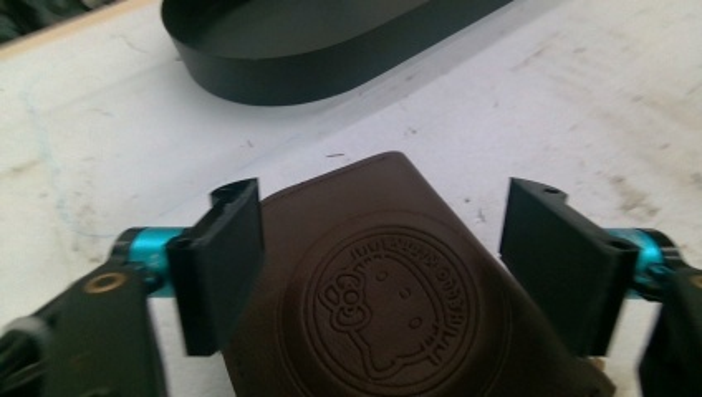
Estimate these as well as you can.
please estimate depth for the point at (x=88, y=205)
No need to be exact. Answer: 0.17 meters
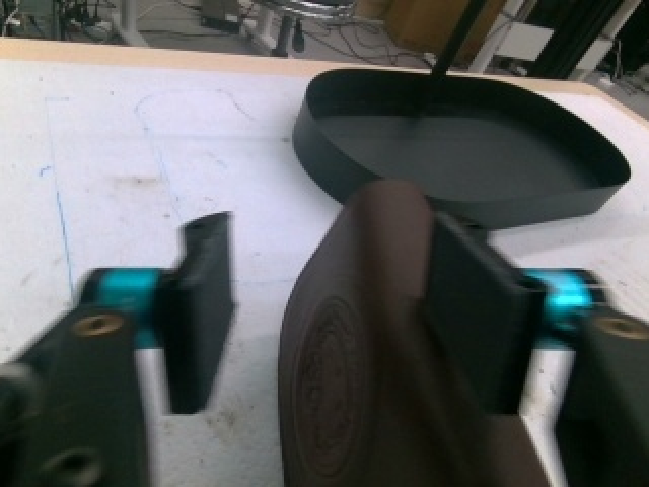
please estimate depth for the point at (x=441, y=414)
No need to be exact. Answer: 0.09 meters
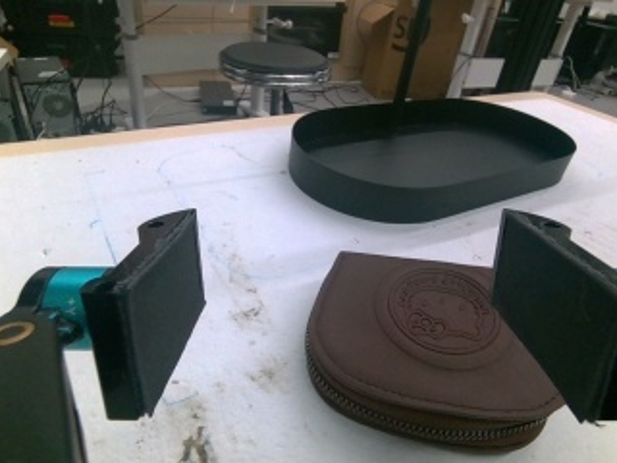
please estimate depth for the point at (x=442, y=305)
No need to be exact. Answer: 0.19 meters
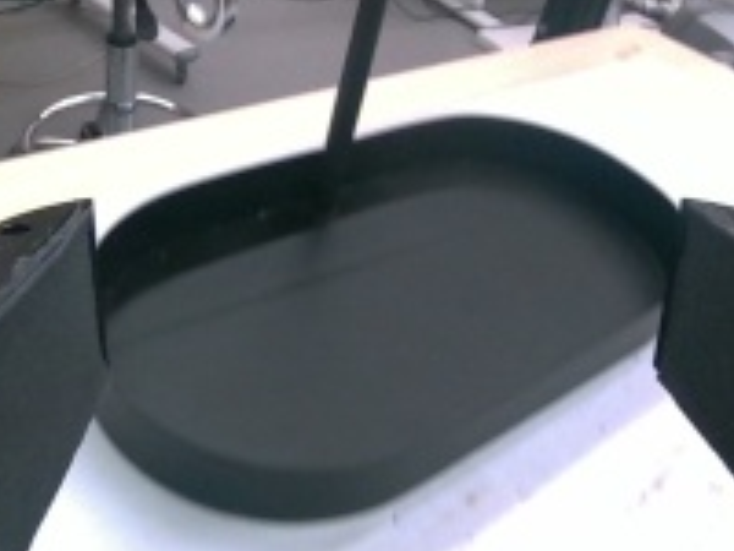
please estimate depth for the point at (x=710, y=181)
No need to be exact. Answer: 0.49 meters
